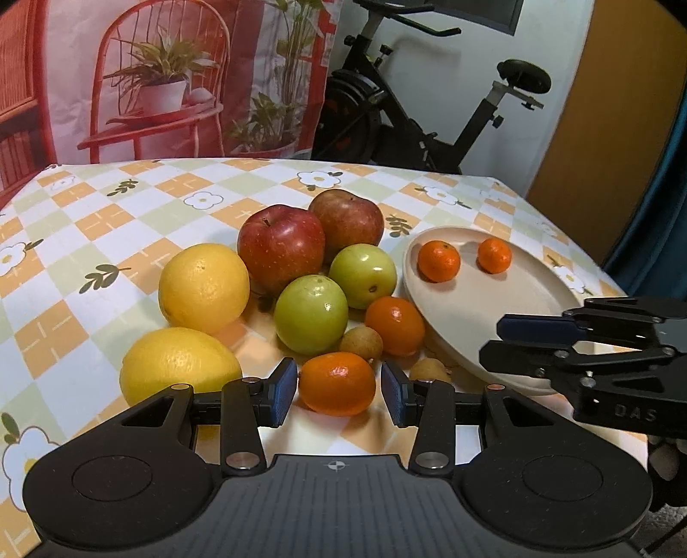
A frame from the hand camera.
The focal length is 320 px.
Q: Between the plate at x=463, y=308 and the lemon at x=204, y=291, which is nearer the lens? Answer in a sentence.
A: It's the lemon.
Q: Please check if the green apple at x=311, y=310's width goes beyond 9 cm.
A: no
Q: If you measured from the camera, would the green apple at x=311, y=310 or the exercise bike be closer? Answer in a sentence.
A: The green apple is closest.
